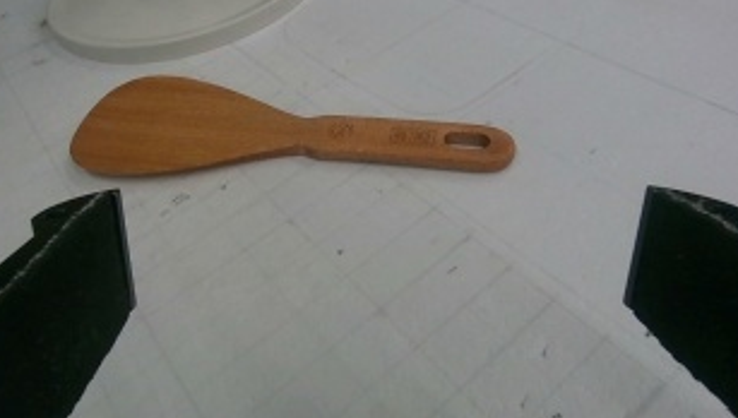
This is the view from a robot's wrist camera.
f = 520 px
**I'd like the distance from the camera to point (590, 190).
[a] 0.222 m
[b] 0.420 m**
a

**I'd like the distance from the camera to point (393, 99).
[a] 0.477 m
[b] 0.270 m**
b

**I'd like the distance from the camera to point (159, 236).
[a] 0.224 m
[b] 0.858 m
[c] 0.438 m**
a

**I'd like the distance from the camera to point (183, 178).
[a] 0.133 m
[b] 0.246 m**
b

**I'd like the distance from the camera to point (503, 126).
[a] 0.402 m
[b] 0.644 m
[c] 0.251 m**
c

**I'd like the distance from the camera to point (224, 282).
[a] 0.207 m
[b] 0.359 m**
a

